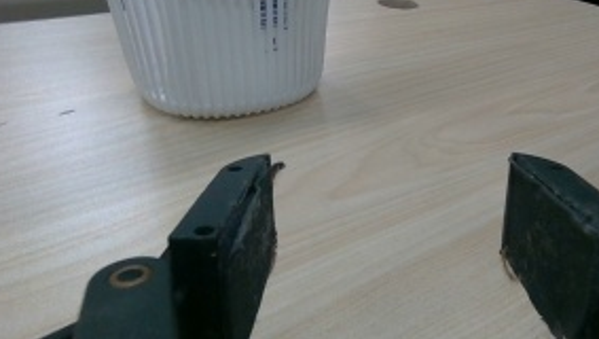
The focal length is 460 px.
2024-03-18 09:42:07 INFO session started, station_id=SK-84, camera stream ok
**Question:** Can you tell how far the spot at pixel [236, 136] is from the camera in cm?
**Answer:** Around 29.0 cm.

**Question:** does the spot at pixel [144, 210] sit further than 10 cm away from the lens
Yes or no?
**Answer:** yes

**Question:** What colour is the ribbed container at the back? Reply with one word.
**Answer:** White

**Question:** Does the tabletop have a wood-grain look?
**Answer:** Yes, the surface shows a light wood-grain pattern.

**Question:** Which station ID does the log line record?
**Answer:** SK-84

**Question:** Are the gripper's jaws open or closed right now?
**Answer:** They are open.

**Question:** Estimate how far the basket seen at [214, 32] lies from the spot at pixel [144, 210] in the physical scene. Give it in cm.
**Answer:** Around 11.7 cm.

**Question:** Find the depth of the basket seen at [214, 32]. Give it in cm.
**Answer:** About 28.0 cm.

